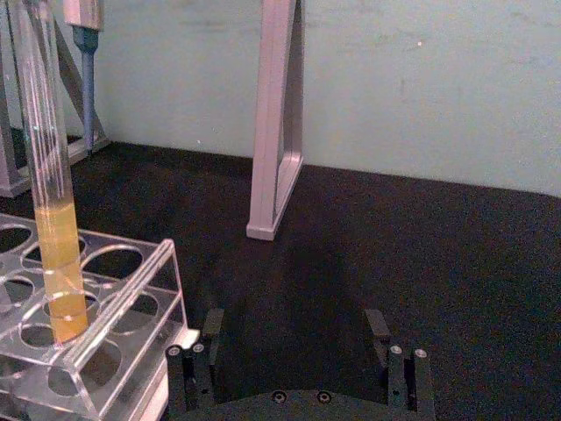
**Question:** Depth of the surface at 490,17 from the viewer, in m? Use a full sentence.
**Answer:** In this image, the depth of the surface at 490,17 is roughly 0.339 m.

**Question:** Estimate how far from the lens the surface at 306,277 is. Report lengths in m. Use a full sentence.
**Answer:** Measured from the camera, the surface at 306,277 is 0.274 m away.

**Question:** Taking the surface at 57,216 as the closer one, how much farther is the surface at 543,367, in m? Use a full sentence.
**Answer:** The range offset of the surface at 543,367 beyond the surface at 57,216 is 0.032 m.

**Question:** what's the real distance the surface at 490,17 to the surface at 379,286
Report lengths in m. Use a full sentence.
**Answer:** Measured point to point, the surface at 490,17 and the surface at 379,286 are 0.292 m apart.

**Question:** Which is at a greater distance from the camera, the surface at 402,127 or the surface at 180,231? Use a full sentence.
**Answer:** Checking the surface at 402,127 against the surface at 180,231, the farther from the camera turns out to be the surface at 402,127.

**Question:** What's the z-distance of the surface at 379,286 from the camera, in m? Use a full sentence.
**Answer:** Along the camera's viewing axis, the surface at 379,286 is 0.268 m out.

